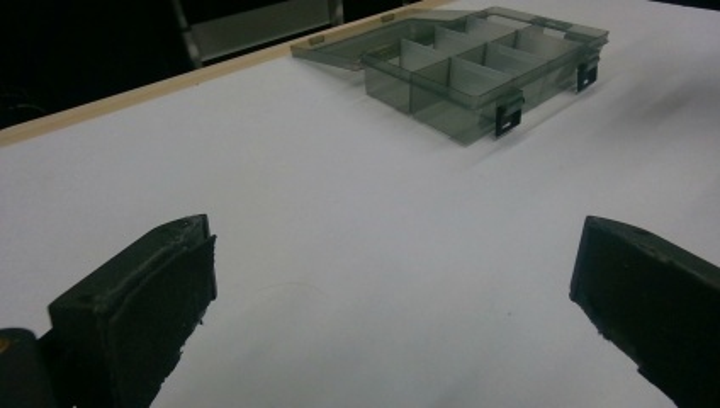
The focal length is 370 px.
Prompt: distance from camera to the surface at (x=359, y=51) in centimetres? Digits only.
Response: 42.9

Prompt: distance from camera to the surface at (x=651, y=34) in centimetres? Digits only.
Response: 43.5

Prompt: distance from camera to the surface at (x=260, y=296) in centimetres? Digits only.
Response: 20.1

Prompt: distance from camera to the surface at (x=287, y=226) in centimetres? Digits only.
Response: 23.8

Prompt: distance from camera to the surface at (x=515, y=179) in centimetres? Digits only.
Response: 26.1

Prompt: distance from camera to the surface at (x=515, y=87) in centimetres? Digits only.
Response: 28.1

Prompt: Quick check: how far is the surface at (x=359, y=51) from the surface at (x=515, y=87) in centimetres? Digits only.
Response: 21.0

Prompt: depth from camera for the surface at (x=452, y=191)
(in centimetres) Digits only.
Response: 25.5

